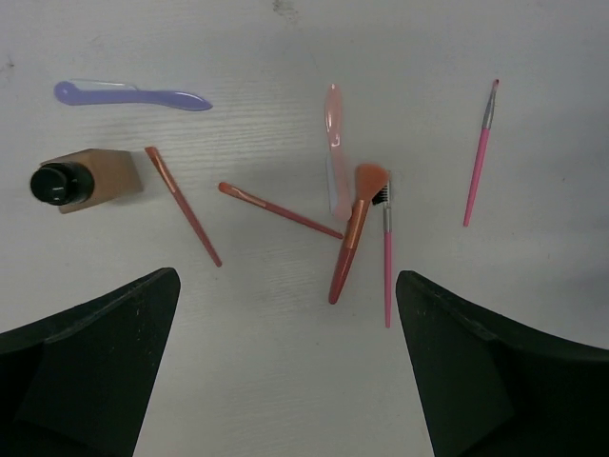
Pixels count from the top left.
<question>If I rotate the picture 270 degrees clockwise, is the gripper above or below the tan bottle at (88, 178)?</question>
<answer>above</answer>
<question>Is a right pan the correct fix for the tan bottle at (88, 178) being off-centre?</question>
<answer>no</answer>
